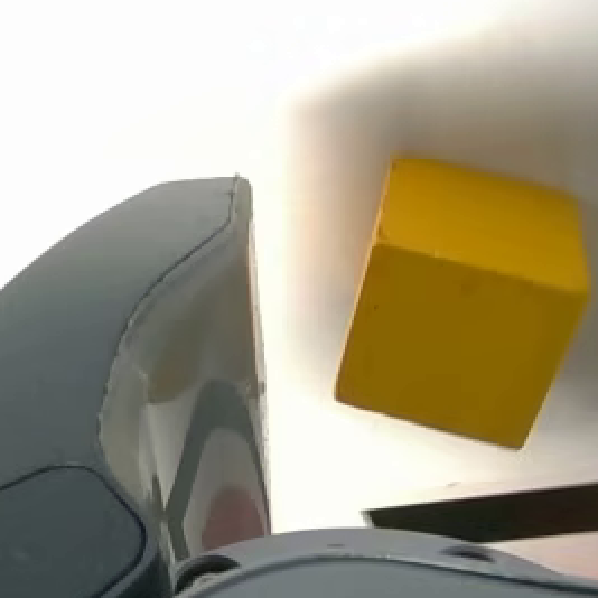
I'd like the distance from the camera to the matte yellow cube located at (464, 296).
Maybe 16.3cm.
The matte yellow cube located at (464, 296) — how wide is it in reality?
4.0cm or so.
